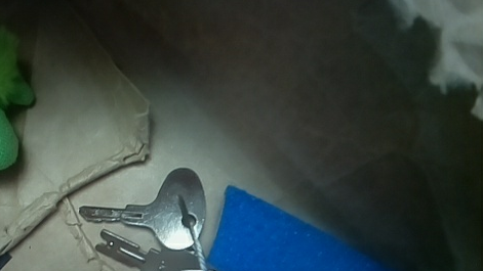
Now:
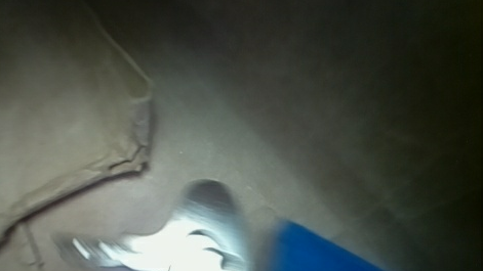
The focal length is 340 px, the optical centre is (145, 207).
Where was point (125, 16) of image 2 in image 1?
[130, 53]
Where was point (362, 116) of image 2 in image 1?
[288, 118]
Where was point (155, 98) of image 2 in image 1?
[152, 111]
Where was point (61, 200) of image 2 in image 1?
[91, 182]
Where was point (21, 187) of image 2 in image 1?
[65, 174]
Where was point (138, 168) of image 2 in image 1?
[143, 158]
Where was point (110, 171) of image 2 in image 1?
[124, 161]
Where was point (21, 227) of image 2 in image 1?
[66, 200]
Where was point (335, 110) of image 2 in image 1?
[271, 115]
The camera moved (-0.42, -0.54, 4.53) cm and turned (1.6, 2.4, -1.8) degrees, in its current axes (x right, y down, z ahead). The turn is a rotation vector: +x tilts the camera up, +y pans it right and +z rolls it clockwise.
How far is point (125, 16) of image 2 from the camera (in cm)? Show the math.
Match in image 1: (130, 53)
Lens distortion: small
Without the rotation = (130, 53) rotated by (-1.6, -2.4, 1.8) degrees = (121, 63)
Parallax in y = 63 - 16 = 47 px
Pixels from centre = 63 - 207 = -144 px
Depth = (focal length × move down - pixels from centre × move ahead) / parallax = (340 × (-0.54) - (-144) × 4.53) / 47 = (-183.6 - (-652.32)) / 47 = 468.72 / 47 = 10.0 cm
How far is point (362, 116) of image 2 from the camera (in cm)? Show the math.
Match in image 1: (288, 118)
Lens distortion: too large to triangulate
Depth ≈ 7.7 cm
